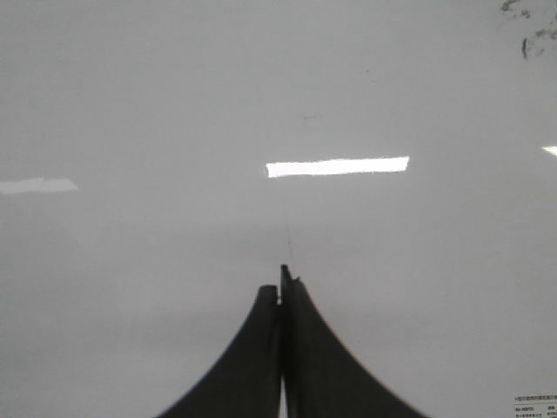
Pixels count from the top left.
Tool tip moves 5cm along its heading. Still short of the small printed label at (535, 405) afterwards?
yes
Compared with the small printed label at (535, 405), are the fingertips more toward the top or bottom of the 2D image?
top
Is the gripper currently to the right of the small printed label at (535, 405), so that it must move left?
no
